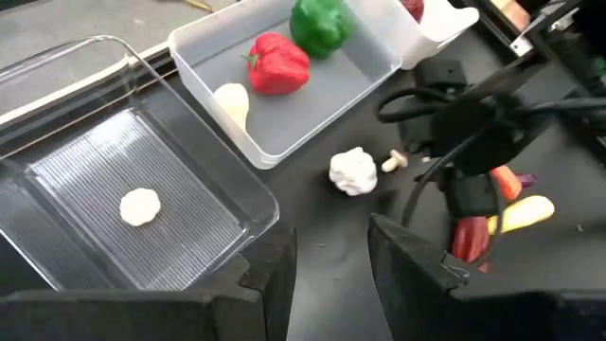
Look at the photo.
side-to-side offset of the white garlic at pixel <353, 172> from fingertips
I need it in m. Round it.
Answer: right by 0.05 metres
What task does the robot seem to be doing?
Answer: It seems to be sorting toy vegetables into containers.
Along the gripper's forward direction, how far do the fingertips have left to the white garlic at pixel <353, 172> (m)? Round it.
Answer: 0.25 metres
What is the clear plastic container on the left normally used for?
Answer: Holding or storing items.
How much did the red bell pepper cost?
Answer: Can't tell from the photo.
